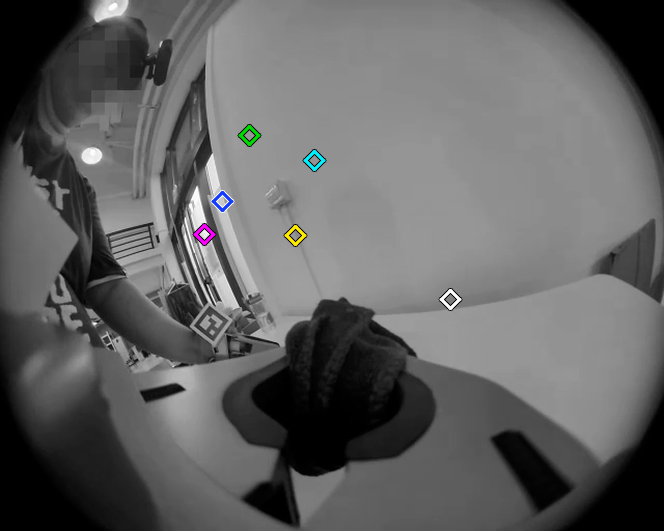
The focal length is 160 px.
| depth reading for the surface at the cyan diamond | 468 mm |
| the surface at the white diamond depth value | 391 mm |
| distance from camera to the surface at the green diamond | 561 mm |
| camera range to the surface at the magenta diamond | 1574 mm |
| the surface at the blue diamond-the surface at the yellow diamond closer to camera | the surface at the yellow diamond |
